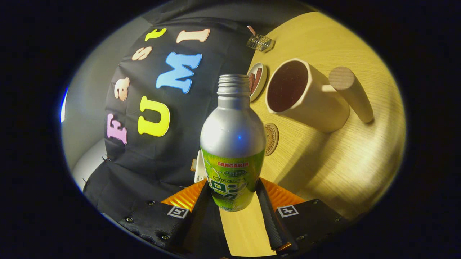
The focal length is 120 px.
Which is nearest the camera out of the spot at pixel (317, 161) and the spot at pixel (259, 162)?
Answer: The spot at pixel (259, 162).
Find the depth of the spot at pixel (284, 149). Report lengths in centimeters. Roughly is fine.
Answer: 24 centimeters.
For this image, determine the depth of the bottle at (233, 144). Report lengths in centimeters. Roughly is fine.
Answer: 8 centimeters.
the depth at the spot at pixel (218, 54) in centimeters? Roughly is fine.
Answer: 65 centimeters.
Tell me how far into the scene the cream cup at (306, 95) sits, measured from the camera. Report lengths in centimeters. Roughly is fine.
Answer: 8 centimeters.
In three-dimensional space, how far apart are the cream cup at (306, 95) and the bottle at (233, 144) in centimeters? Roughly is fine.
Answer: 8 centimeters.
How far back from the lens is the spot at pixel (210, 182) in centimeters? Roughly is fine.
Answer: 12 centimeters.
